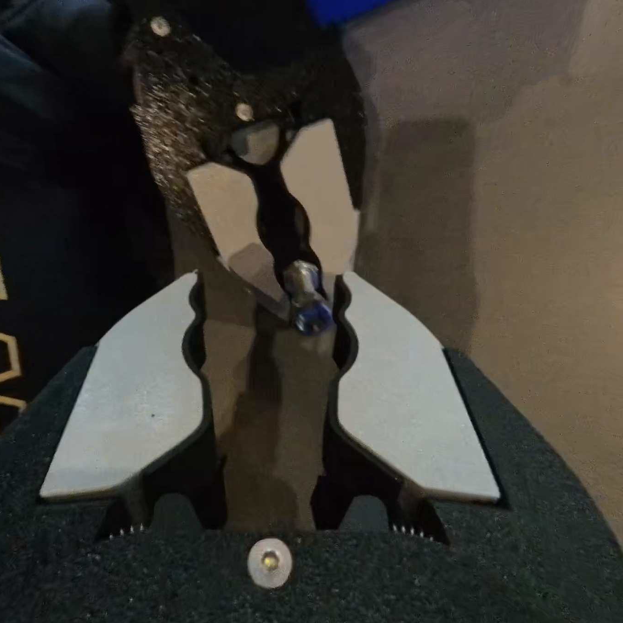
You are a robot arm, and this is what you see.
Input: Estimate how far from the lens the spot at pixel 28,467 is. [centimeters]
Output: ~5.9 centimeters
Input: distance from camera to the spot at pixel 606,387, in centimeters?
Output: ~17.6 centimeters
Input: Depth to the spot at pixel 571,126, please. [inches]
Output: ~8.3 inches
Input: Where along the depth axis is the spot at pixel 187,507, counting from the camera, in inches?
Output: ~2.2 inches
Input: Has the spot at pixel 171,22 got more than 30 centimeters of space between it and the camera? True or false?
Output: false
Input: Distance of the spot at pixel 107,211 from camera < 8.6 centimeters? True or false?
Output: false
